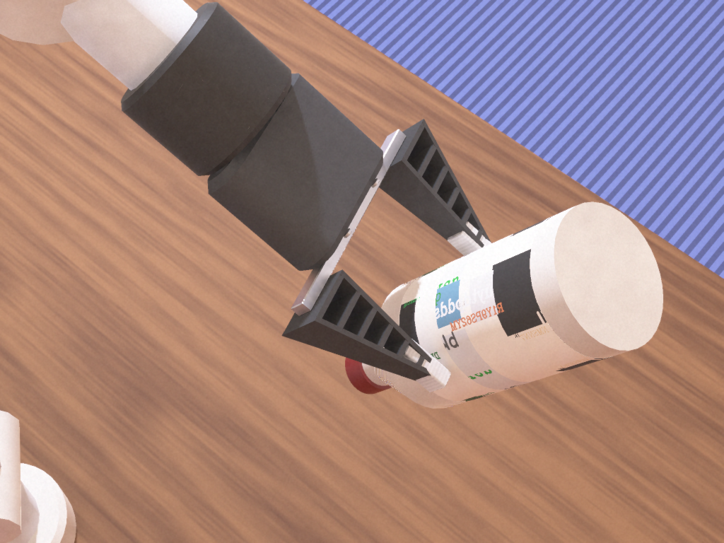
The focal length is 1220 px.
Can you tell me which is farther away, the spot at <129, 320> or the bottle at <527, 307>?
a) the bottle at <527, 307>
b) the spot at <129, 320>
b
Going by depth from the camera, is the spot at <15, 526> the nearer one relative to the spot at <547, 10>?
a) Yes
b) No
a
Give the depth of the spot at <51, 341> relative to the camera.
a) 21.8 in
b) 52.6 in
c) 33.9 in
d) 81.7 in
c
